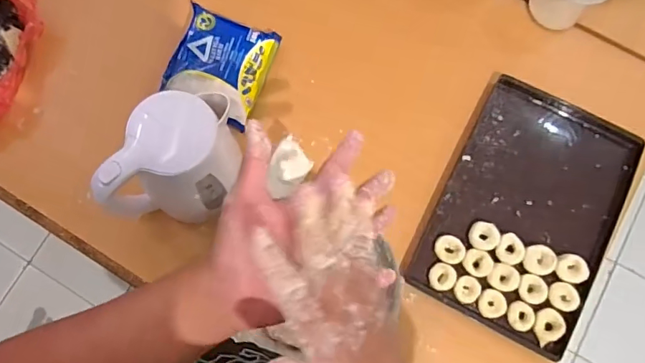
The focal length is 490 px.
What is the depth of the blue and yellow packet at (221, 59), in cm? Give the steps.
Edges: (273, 31), (235, 128)
True size ≈ 16.1 cm
Size in pixels = sqrt((273 - 235)^2 + (128 - 31)^2) = 104 px
Distance from the camera = focal length * true size / size in pixels = 490 * 16.1 / 104 = 75.9 cm
